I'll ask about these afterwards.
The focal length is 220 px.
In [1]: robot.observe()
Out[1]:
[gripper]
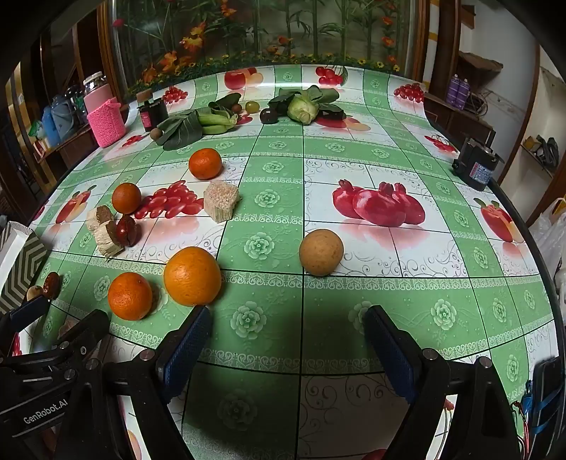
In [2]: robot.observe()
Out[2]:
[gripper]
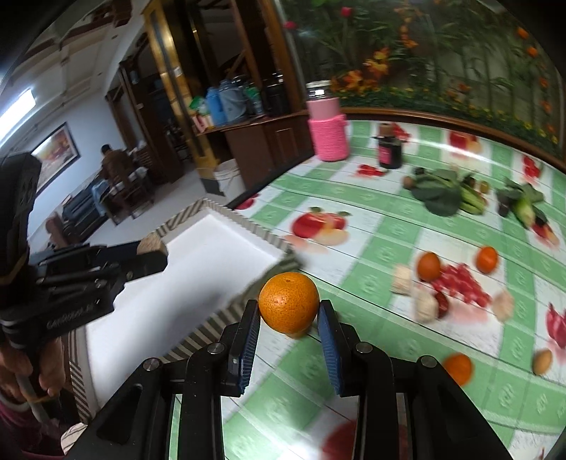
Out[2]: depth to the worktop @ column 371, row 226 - 10.9 inches
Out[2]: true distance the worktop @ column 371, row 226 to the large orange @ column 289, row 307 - 8.5 inches
